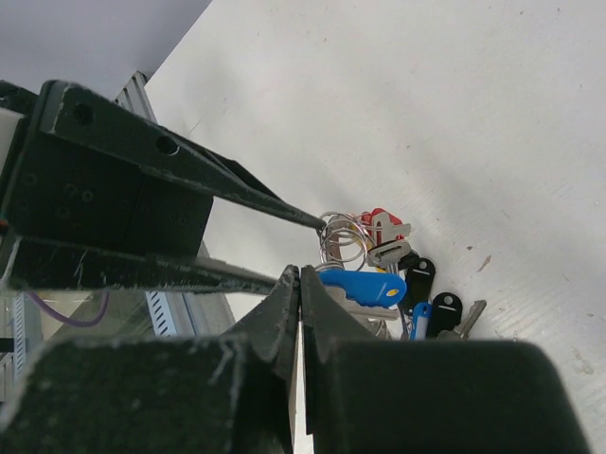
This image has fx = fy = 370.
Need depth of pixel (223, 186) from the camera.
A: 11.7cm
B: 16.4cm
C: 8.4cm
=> B
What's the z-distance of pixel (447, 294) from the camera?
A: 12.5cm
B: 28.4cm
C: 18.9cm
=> B
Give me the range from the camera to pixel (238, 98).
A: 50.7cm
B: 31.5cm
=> A
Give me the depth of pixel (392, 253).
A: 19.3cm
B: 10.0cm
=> A
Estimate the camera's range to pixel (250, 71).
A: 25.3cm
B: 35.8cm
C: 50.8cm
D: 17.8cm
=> C
